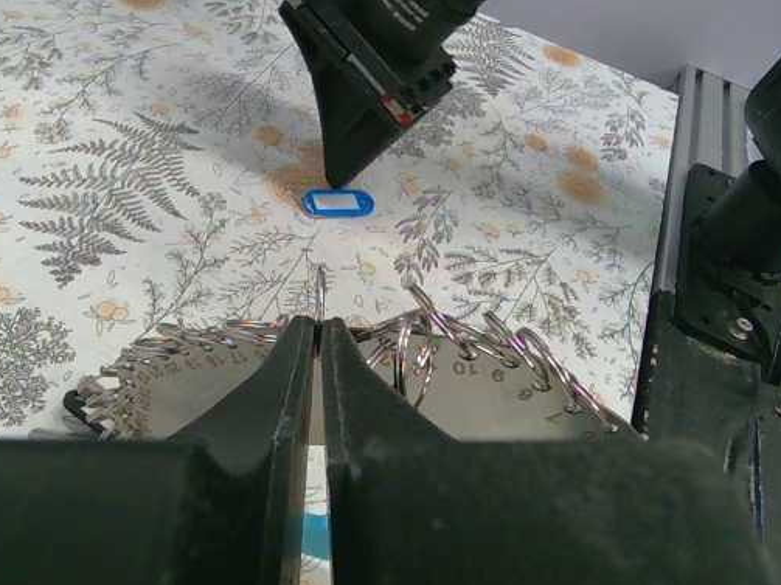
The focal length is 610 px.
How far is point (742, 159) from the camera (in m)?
0.541
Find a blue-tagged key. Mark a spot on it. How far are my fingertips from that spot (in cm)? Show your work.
Where the fingertips would meet: at (314, 328), depth ≈ 14.9 cm
Blue-tagged key: at (345, 202), depth ≈ 39.3 cm
Ahead = object depth - fingertip depth = 39.3 - 14.9 = 24.4 cm
Right of the fingertips ≈ 1.4 cm
Down from the fingertips ≈ -5.1 cm
Total distance = sqrt(ahead^2 + right^2 + down^2) = sqrt(24.4^2 + 1.4^2 + (-5.1)^2) = 25.0 cm
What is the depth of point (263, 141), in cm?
42.4
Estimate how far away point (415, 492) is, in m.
0.032
